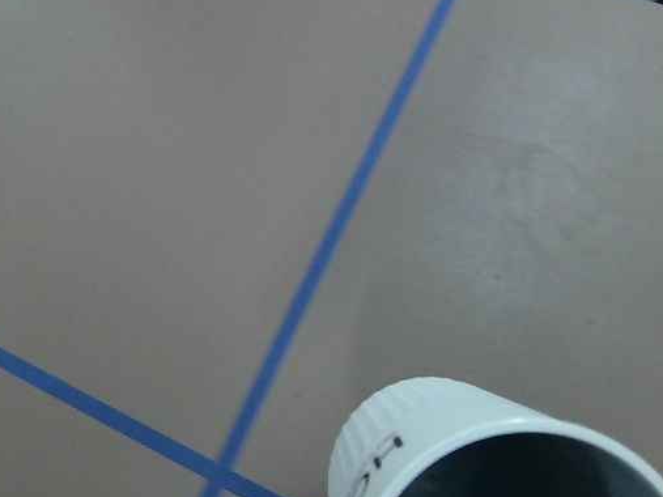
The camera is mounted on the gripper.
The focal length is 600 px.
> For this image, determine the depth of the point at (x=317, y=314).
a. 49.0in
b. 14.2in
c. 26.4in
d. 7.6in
b.
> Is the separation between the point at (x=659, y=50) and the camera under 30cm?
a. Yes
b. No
b.
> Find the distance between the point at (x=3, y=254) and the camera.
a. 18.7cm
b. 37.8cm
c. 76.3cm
b.
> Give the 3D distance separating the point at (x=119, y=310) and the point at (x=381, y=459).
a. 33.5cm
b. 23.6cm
b.
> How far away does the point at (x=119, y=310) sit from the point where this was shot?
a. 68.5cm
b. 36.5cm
b.
